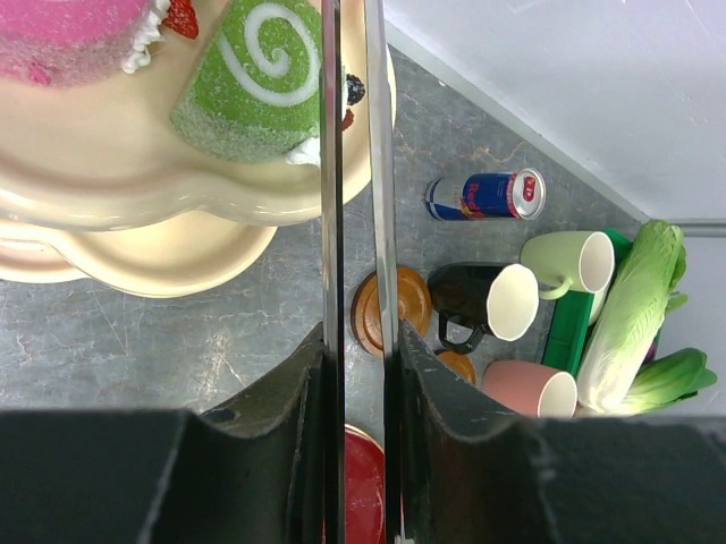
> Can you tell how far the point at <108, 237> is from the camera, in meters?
0.243 meters
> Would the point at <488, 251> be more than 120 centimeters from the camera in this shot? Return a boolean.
false
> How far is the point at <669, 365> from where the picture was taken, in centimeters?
68.8 centimeters
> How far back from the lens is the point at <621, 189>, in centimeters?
78.8 centimeters
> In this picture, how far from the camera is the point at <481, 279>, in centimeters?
47.3 centimeters
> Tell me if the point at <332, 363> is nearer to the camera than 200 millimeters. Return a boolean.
true
